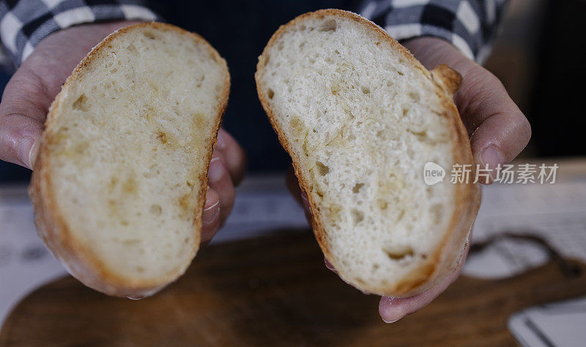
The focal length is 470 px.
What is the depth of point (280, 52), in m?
0.270
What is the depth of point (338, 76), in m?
0.247
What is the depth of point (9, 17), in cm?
30.2
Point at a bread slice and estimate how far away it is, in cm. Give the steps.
Pixel: (370, 148)
Edge pixels: (310, 14), (429, 287)
Apparent span = √((429 - 310)² + (287 - 14)²) = 298 px
Physical span ≈ 14.5 cm
Depth = focal length · physical span / apparent span = 470 · 14.5 / 298 = 22.9 cm
